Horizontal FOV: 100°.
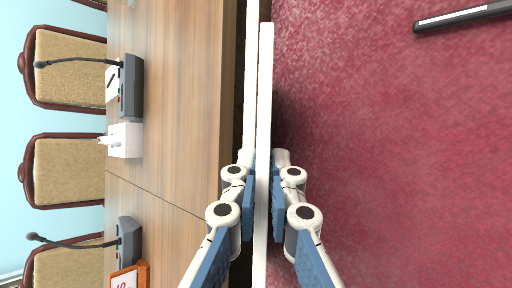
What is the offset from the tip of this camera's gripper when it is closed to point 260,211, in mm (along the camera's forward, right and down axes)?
(-14, -2, 19)

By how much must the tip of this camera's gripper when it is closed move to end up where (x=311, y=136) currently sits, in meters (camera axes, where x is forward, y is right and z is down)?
(0.093, 0.054, -0.028)

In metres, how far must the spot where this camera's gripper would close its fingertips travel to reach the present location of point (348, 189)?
0.108

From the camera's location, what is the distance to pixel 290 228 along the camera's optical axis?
0.296 ft

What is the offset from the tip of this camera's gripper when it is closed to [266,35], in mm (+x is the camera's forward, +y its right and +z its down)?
(-17, 1, -81)

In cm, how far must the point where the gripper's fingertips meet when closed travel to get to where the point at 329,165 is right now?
10.5

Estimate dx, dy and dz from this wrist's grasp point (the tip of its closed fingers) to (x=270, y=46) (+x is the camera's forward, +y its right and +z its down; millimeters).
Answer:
(-17, 3, -75)

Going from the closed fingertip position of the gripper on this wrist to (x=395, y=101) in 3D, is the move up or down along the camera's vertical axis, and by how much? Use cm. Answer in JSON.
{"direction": "up", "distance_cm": 5.5}

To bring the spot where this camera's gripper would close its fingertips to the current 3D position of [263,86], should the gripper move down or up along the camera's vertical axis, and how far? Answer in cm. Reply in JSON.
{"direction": "up", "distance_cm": 5.3}

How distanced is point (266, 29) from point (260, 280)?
0.143 metres

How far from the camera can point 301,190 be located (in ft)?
0.387

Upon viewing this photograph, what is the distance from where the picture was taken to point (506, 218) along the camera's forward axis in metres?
0.137

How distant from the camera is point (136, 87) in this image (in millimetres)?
668

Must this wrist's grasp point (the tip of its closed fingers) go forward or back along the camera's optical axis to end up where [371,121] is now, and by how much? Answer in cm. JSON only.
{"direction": "forward", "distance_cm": 5.2}

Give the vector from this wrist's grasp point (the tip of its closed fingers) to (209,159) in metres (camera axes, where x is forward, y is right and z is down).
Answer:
(0.306, -0.100, 0.012)

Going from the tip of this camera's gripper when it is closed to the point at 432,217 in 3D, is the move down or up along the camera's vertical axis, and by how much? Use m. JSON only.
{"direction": "down", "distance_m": 0.035}

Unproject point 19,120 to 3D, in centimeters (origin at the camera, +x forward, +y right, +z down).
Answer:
(168.8, -183.9, -18.3)

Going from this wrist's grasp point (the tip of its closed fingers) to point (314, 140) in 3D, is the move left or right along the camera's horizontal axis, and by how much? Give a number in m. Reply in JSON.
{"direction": "right", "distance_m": 0.057}
